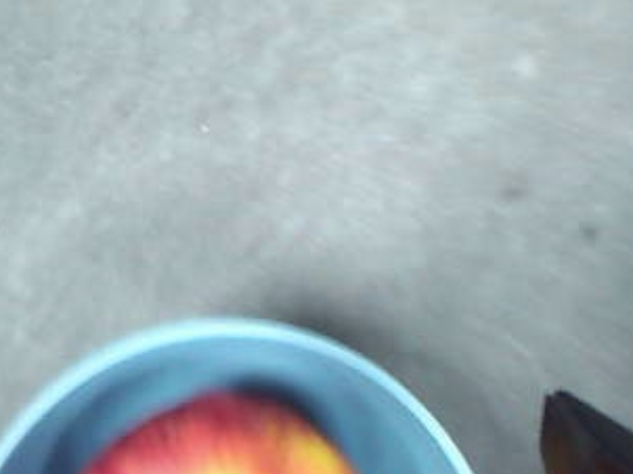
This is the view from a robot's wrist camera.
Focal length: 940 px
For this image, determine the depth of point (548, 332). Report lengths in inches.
It's 10.8 inches away.
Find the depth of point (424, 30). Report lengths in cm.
Its depth is about 29.8 centimeters.
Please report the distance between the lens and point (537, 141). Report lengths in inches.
Roughly 11.4 inches from the viewpoint.
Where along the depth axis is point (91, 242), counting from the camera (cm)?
About 28.0 centimeters from the camera.
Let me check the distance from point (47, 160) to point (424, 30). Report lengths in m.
Around 0.125 meters, point to point.
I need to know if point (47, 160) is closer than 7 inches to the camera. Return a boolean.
False
